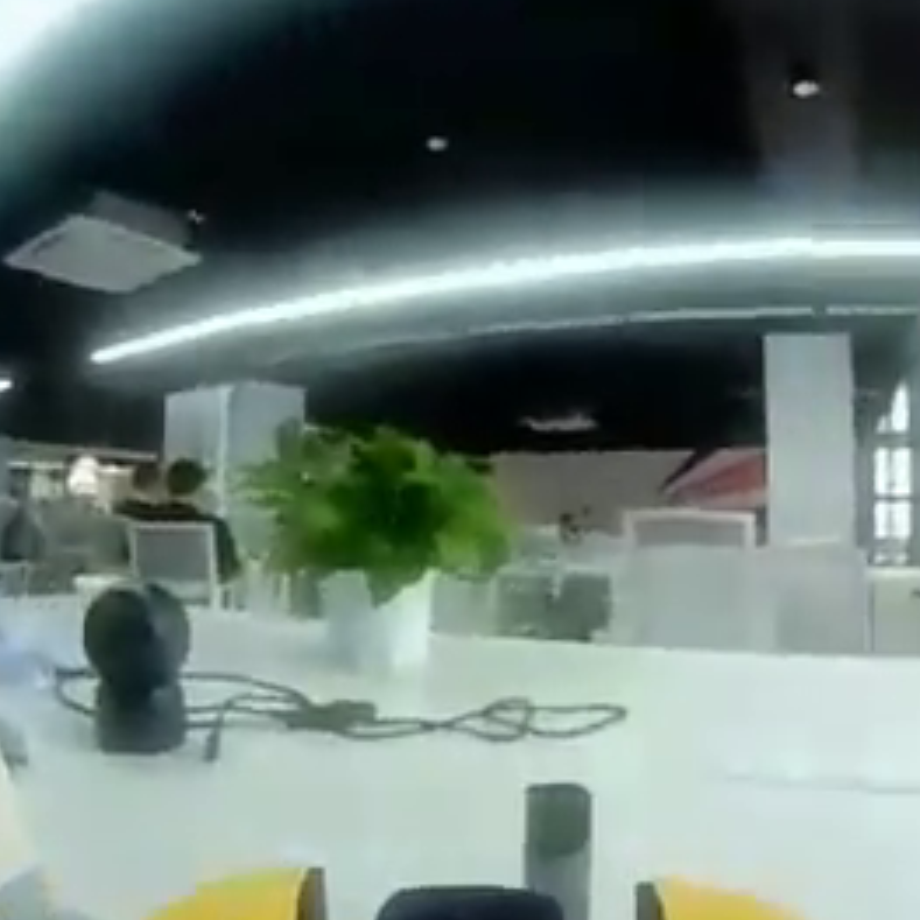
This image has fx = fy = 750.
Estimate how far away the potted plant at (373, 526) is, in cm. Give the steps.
Actual size ~ 22.9 cm
Endpoints: (313, 587), (444, 456)
Size in pixels = sqrt((444 - 313)**2 + (587 - 456)**2) = 185 px
Distance = focal length * actual size / size in pixels = 750 * 22.9 / 185 = 92.8 cm
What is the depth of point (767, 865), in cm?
36.8
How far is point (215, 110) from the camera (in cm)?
246.1
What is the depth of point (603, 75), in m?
2.36
